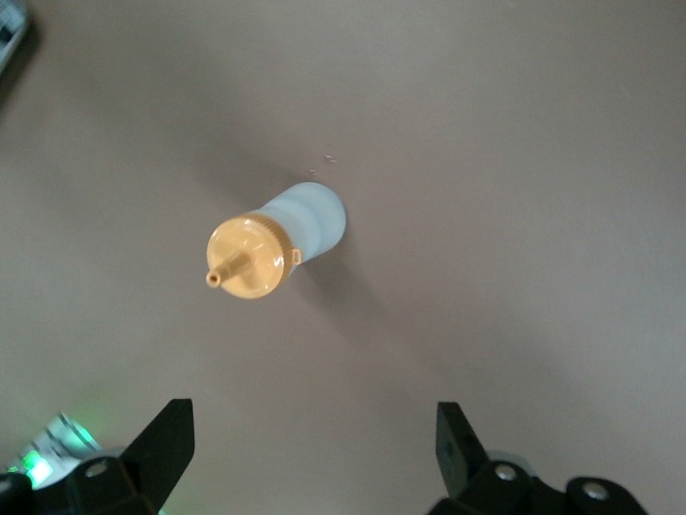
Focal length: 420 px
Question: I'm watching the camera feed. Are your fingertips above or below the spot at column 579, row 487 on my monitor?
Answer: The fingertips appear above the spot at column 579, row 487 in the image.

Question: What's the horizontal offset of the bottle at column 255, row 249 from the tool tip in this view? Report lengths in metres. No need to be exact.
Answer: About 0.05 m to the left, I think.

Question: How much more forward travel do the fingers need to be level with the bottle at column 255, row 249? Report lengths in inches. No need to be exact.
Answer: That'd be 4 in.

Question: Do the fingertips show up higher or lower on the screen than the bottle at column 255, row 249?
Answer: The fingertips are lower in the image.

